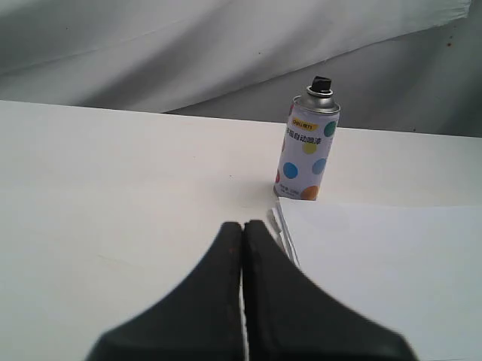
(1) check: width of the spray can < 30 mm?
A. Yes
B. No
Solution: B
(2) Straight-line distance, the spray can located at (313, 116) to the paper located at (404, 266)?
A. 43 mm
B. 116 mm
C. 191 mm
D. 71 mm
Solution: C
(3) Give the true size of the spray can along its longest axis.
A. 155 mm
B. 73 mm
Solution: A
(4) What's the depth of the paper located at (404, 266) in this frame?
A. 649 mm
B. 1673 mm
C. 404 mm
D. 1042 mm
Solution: C
